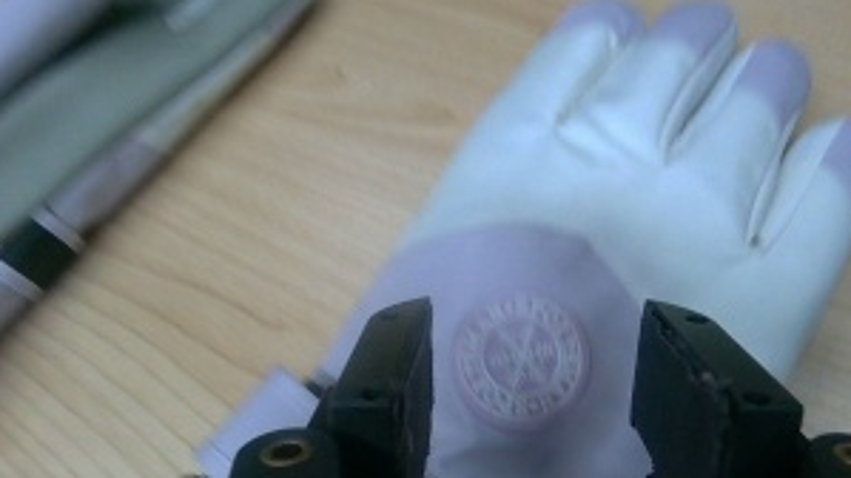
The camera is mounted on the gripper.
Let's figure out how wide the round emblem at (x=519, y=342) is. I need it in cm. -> about 2.8 cm
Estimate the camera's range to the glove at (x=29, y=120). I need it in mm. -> about 206 mm
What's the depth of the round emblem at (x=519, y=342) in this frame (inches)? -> about 5.6 in
